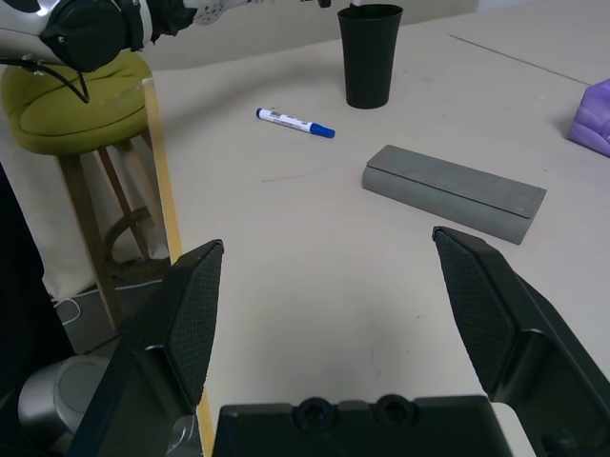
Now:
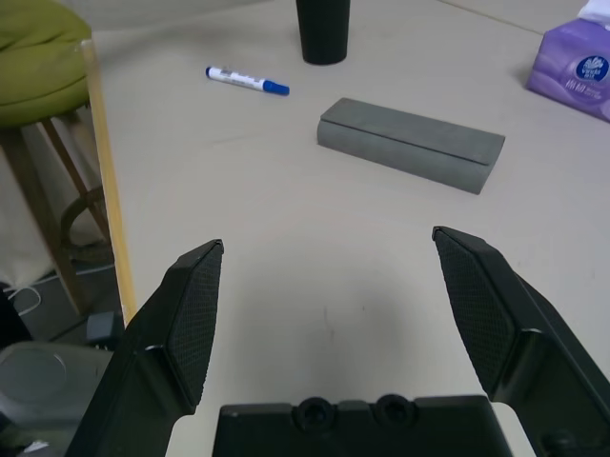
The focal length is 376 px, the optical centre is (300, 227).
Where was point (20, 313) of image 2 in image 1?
[63, 323]
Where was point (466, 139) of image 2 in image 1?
[508, 191]
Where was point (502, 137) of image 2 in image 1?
[543, 191]
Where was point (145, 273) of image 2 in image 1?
hidden
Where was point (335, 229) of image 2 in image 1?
[381, 273]
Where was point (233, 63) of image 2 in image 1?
[282, 104]
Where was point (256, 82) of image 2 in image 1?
[304, 124]
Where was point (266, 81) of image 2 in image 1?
[313, 124]
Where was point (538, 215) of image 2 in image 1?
[579, 269]
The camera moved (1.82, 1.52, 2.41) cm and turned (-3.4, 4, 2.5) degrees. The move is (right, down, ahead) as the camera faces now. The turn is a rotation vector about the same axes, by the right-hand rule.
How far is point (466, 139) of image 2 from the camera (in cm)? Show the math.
Same point in image 1: (508, 191)
Lens distortion: small
With the camera's turn undone = (508, 191) rotated by (3.4, -4, -2.5) degrees = (474, 162)
Disparity in y = 162 - 139 = 23 px
Pixels from centre = 162 - 227 = -65 px
Depth = (focal length · move down - pixels from centre · move ahead) / disparity = (376 · 1.52 - (-65) · 2.41) / 23 = (571.52 - (-156.65)) / 23 = 728.17 / 23 = 31.7 cm
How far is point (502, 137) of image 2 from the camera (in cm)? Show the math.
Same point in image 1: (543, 191)
Lens distortion: small
With the camera's turn undone = (543, 191) rotated by (3.4, -4, -2.5) degrees = (507, 161)
Disparity in y = 161 - 137 = 24 px
Pixels from centre = 161 - 227 = -66 px
Depth = (focal length · move down - pixels from centre · move ahead) / disparity = (376 · 1.52 - (-66) · 2.41) / 24 = (571.52 - (-159.06)) / 24 = 730.58 / 24 = 30.4 cm
